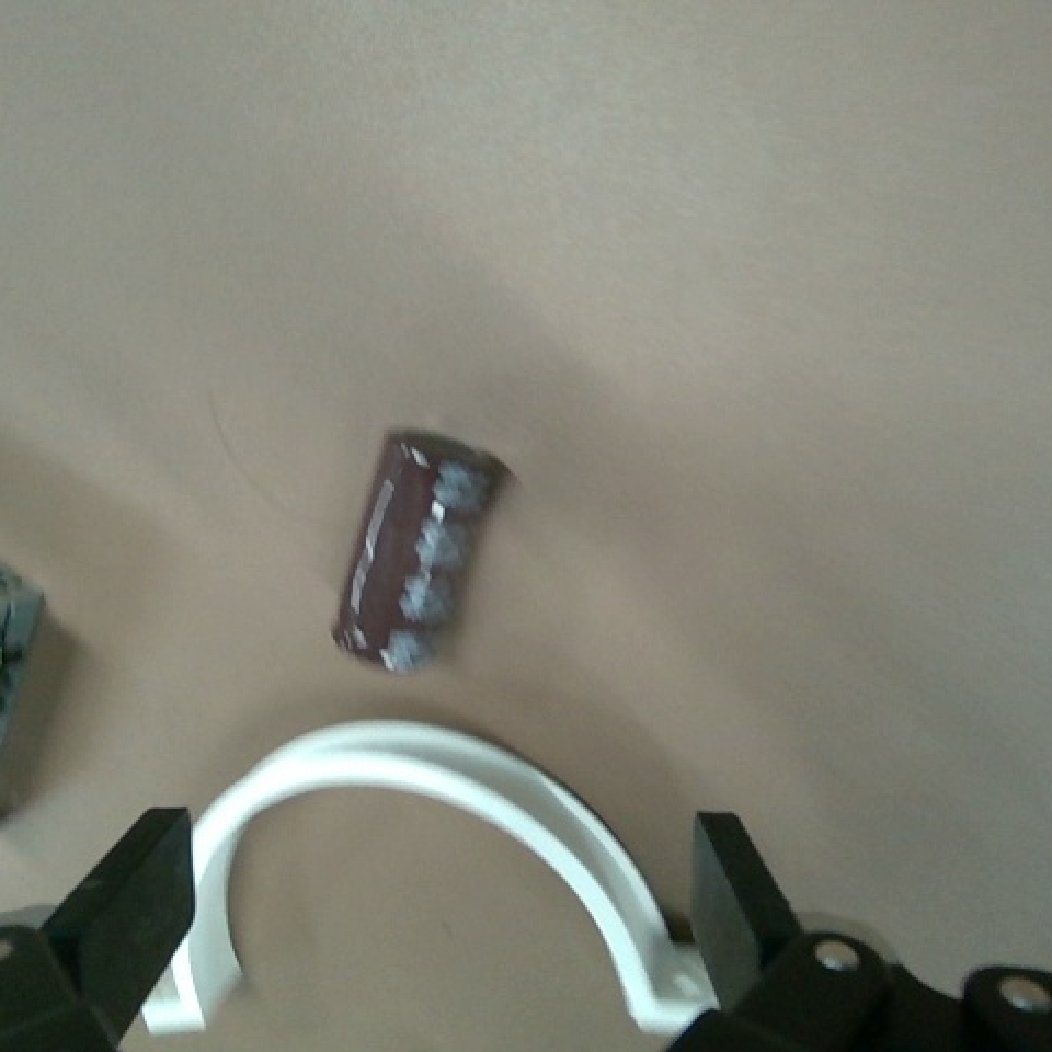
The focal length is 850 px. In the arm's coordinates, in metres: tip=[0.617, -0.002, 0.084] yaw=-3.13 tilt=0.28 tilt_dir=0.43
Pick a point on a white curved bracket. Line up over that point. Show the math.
White curved bracket: pixel (481, 779)
Where the gripper would land: (538, 686)
Gap right in the picture ~ -0.014 m
Gap up in the picture ~ -0.024 m
Picture right, in the arm's axes = (cos(yaw), sin(yaw)) = (cos(-3.13), sin(-3.13)) = (-1.000, -0.012)
Picture up, in the arm's axes = (-sin(yaw), cos(yaw)) = (0.012, -1.000)
Move = gap right * picture right + gap up * picture up = -0.014 * (-1.000, -0.012) + (-0.024) * (0.012, -1.000) = (0.014, 0.024) m
Target = tip + move = (0.617, -0.002) + (0.014, 0.024) = (0.631, 0.022) m
Distance to move = sqrt(0.014**2 + 0.024**2) = 0.028 m
Lined up before the move (within 0.02 m)? 0.028 >= 0.02, so no
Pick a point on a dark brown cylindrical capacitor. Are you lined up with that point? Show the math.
Dark brown cylindrical capacitor: pixel (437, 483)
Where the gripper would land: (538, 686)
Gap right in the picture ~ -0.019 m
Gap up in the picture ~ 0.064 m
Picture right, in the arm's axes = (cos(yaw), sin(yaw)) = (cos(-3.13), sin(-3.13)) = (-1.000, -0.012)
Picture up, in the arm's axes = (-sin(yaw), cos(yaw)) = (0.012, -1.000)
Move = gap right * picture right + gap up * picture up = -0.019 * (-1.000, -0.012) + 0.064 * (0.012, -1.000) = (0.020, -0.064) m
Target = tip + move = (0.617, -0.002) + (0.020, -0.064) = (0.637, -0.066) m
Distance to move = sqrt(0.020**2 + (-0.064)**2) = 0.067 m
Lined up (within 0.02 m)? 0.067 >= 0.02, so no
